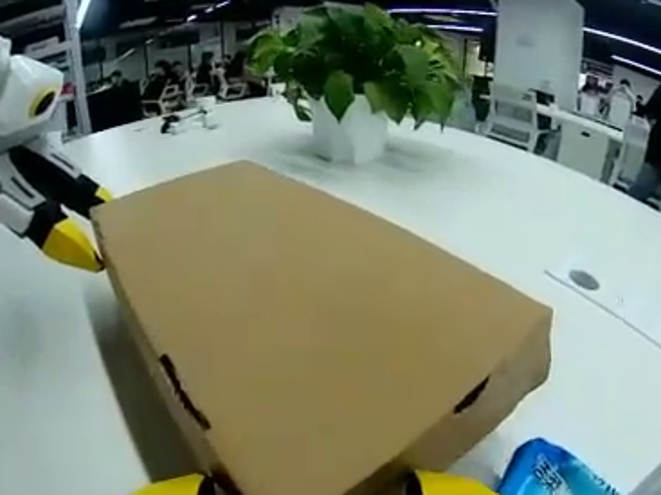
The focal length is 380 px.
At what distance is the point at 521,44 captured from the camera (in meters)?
4.387

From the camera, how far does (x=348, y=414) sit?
10.4 cm

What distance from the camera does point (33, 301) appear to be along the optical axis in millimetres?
305

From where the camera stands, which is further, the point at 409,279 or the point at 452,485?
the point at 409,279

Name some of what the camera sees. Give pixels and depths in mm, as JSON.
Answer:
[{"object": "box", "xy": [307, 337], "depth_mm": 134}, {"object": "potted green plant", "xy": [361, 67], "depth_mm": 549}]

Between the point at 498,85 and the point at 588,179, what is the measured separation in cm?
267.2

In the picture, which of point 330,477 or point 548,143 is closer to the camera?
point 330,477

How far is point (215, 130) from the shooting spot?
1.019 metres

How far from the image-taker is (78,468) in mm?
158

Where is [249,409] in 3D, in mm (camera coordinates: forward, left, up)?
(105, 24, -48)

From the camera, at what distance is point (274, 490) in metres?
0.081

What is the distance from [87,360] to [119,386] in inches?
1.82

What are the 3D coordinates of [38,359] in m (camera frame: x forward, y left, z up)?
(0.235, 0.241, -0.082)

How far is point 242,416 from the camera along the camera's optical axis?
4.02 inches

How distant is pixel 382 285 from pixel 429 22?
22.368 ft

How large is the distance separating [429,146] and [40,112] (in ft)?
2.524

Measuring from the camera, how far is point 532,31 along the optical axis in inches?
164.52

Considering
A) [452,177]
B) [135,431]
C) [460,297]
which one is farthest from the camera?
[452,177]
